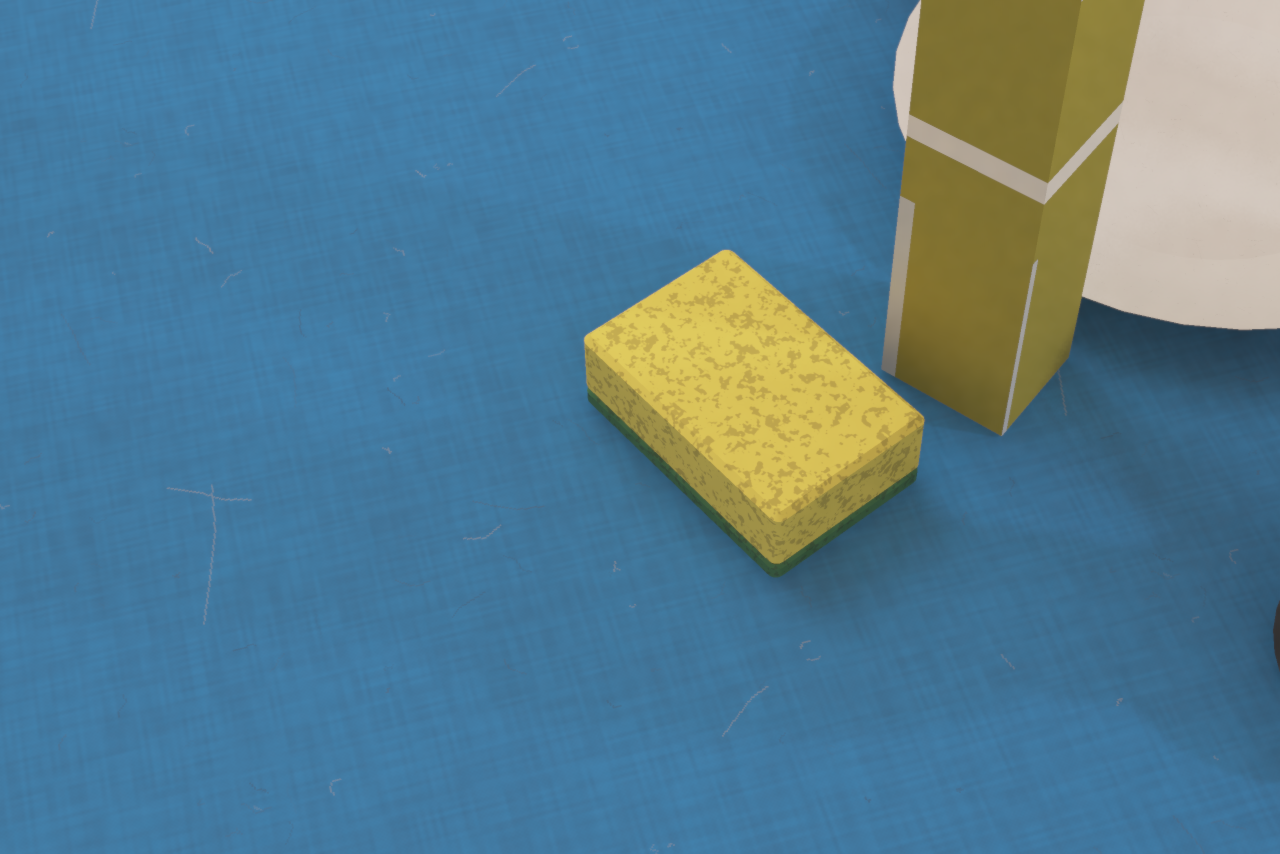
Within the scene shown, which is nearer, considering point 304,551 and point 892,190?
point 304,551

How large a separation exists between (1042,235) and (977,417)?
8.4 centimetres

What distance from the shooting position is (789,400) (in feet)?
2.04

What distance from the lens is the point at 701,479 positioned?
622 millimetres

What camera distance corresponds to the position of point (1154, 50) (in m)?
0.75

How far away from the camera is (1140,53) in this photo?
746 millimetres

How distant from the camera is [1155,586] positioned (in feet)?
2.02

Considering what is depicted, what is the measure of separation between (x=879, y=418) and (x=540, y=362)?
11.5 centimetres

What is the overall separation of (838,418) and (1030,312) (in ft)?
0.20

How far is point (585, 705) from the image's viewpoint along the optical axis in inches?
23.41

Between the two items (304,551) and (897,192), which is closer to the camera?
(304,551)

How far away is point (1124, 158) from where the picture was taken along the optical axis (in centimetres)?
71.5

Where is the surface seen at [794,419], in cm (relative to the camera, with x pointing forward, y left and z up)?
(61.6, -4.4, 0.2)

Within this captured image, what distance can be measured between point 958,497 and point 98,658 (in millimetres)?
251

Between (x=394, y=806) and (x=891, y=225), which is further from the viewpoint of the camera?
(x=891, y=225)

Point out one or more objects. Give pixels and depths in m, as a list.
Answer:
- sponge [753,411]: 0.619 m

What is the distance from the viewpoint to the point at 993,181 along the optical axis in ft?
1.89

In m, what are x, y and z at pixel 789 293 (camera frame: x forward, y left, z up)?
(0.687, -0.047, 0.042)
